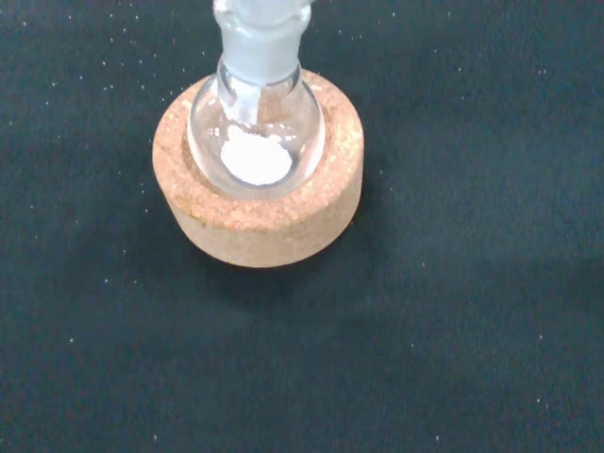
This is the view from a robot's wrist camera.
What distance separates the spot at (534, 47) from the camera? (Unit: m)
Estimated at 0.314 m.
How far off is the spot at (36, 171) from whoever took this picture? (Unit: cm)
About 28.8 cm from the camera.
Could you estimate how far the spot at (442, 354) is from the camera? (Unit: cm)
It's about 24.7 cm away.
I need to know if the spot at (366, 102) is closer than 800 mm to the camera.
yes
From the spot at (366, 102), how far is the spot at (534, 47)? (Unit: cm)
Somewhere around 9.7 cm.
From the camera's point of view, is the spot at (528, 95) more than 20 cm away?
yes
